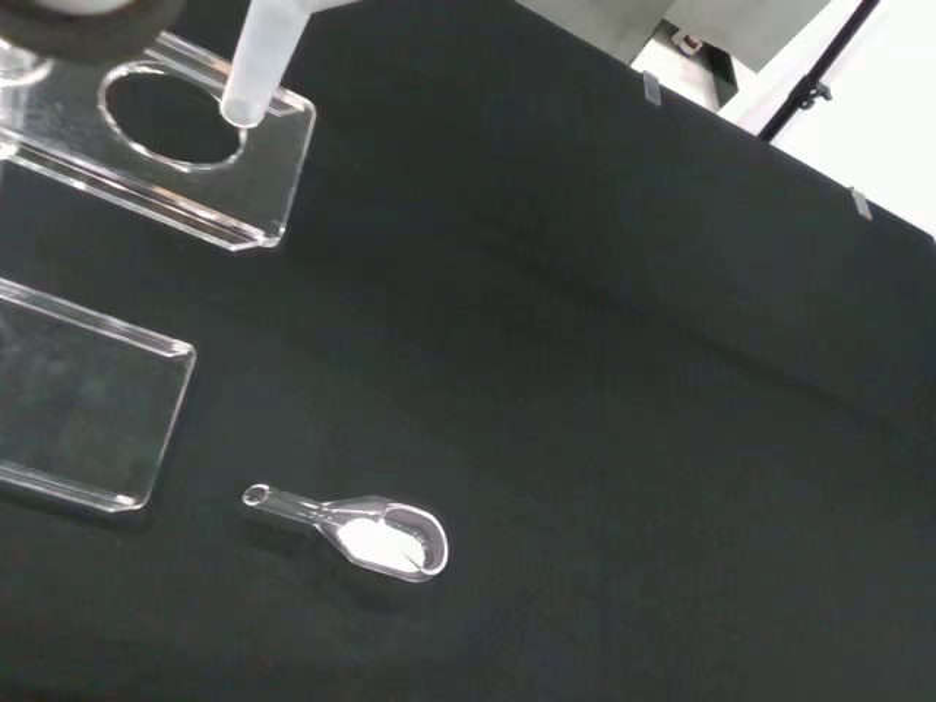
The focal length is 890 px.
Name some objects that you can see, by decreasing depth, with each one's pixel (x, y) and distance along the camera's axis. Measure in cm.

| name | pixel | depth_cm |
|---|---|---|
| clear acrylic stand | [56, 120] | 50.5 |
| clear glass scoop | [383, 536] | 44.9 |
| white powder | [370, 541] | 44.8 |
| clear plastic tray | [91, 401] | 42.5 |

